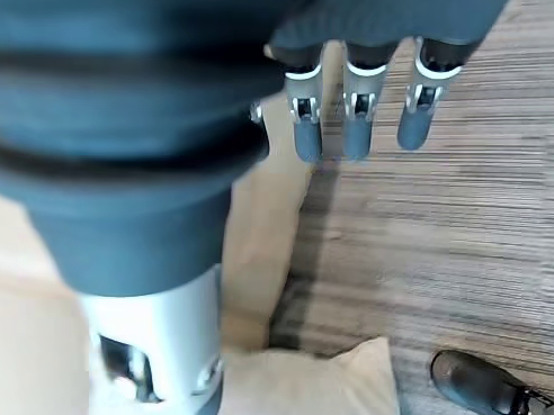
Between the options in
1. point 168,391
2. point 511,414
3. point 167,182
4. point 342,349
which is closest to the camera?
point 167,182

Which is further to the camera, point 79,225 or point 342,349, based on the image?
point 342,349

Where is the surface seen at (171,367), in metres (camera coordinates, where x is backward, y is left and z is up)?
(-0.091, 0.027, -0.041)

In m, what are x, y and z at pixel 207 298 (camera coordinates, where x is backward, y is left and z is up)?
(-0.086, 0.017, -0.022)

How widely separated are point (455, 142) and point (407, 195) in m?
0.12

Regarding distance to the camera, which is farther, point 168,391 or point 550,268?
point 550,268

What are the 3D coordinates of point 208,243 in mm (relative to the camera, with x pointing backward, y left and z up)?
(-75, 14, -8)

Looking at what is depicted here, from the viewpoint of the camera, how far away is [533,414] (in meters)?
0.41

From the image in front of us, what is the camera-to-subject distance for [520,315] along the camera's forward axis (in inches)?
19.43

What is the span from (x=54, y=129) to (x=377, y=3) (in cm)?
5.6

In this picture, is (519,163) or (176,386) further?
(519,163)

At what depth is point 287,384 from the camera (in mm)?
318

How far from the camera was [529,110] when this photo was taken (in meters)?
0.58

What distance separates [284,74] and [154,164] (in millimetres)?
31

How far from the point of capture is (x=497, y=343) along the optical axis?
49.3cm

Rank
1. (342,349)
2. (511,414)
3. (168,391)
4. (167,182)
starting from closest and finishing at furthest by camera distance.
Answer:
1. (167,182)
2. (168,391)
3. (511,414)
4. (342,349)

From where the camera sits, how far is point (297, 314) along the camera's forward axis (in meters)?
0.60

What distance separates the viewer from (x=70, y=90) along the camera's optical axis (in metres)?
0.05

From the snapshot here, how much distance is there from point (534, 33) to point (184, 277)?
78.7cm

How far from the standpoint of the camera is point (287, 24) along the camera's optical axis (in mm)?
64

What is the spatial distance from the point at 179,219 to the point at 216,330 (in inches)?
1.84

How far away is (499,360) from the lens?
19.12 inches

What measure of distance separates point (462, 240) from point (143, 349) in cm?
56.8
